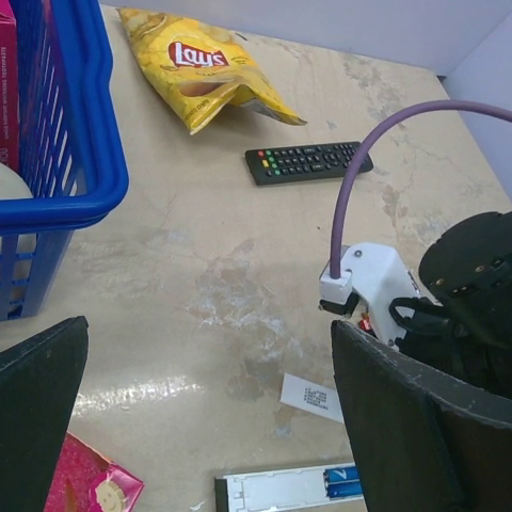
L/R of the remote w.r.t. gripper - right
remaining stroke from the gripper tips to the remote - 13.4 in
